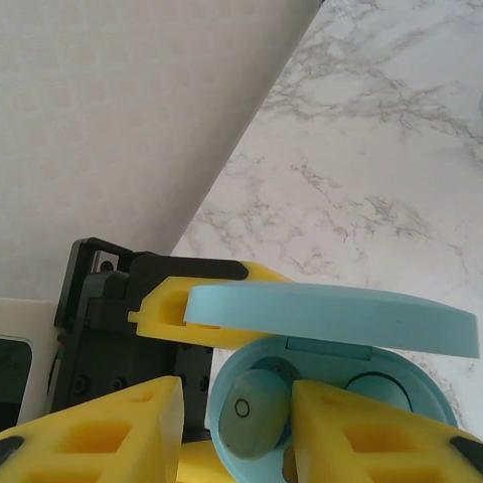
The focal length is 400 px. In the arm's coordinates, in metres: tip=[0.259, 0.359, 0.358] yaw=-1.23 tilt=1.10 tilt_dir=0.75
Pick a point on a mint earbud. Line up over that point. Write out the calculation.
Mint earbud: pixel (251, 413)
Spot straight below the gripper: (237, 395)
Gap right in the image ≈ 0.004 m
Gap up in the image ≈ -0.004 m
Image right, in the arm's axes = (cos(yaw), sin(yaw)) = (cos(-1.23), sin(-1.23)) = (0.334, -0.942)
Image up, in the arm's axes = (-sin(yaw), cos(yaw)) = (0.942, 0.334)
Move = gap right × image right + gap up × image up = 0.004 × (0.334, -0.942) + (-0.004) × (0.942, 0.334) = (-0.002, -0.005) m
New position = tip + move = (0.259, 0.359) + (-0.002, -0.005) = (0.257, 0.354) m
Distance to move = √((-0.002)² + (-0.005)²) = 0.005 m
Lined up to begin with (within 0.02 m)? 0.005 < 0.02, so yes
